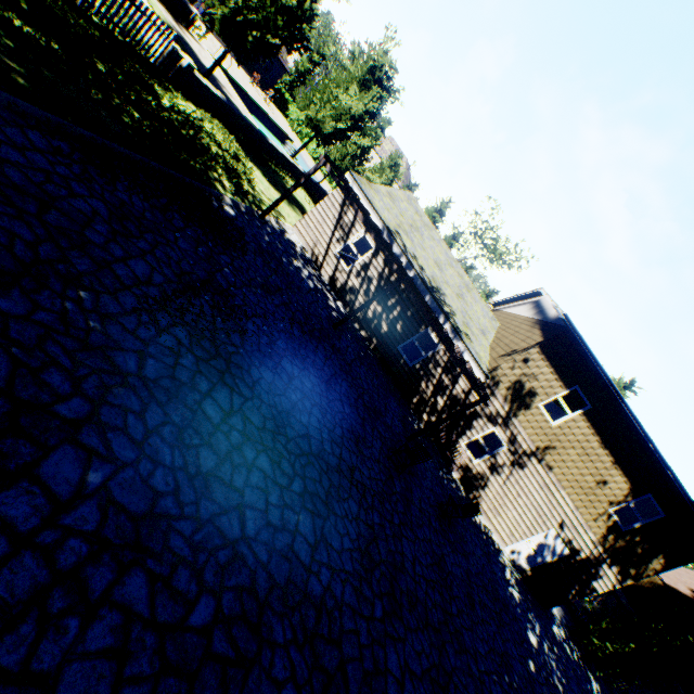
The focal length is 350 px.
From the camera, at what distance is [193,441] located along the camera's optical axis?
4664 millimetres

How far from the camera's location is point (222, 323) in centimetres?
680

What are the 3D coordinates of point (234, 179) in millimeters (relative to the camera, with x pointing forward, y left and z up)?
(12414, 4015, 5994)

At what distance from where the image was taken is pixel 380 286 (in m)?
15.0

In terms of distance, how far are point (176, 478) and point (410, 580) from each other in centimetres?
569

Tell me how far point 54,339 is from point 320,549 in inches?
184

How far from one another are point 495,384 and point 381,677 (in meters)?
11.3

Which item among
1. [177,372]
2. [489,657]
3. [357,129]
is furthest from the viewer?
[357,129]

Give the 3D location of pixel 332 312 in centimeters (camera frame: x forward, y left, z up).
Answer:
(1346, 57, 133)

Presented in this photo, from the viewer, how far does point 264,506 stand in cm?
506

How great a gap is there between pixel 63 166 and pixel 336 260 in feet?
34.8

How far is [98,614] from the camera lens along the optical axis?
9.50 feet

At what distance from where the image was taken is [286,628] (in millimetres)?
4273

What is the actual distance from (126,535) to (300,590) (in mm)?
2555

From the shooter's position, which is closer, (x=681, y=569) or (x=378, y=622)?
(x=378, y=622)

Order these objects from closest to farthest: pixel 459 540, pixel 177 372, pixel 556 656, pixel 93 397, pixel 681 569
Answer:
pixel 93 397 < pixel 177 372 < pixel 459 540 < pixel 556 656 < pixel 681 569

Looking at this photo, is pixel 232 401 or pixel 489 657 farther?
pixel 489 657

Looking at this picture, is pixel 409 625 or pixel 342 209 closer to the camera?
pixel 409 625

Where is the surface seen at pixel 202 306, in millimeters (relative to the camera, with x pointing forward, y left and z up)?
(6555, 2735, 768)

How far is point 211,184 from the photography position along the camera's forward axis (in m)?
10.4

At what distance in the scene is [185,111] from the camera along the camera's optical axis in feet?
39.9

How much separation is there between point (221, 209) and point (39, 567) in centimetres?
915

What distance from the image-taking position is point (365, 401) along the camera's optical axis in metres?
11.1
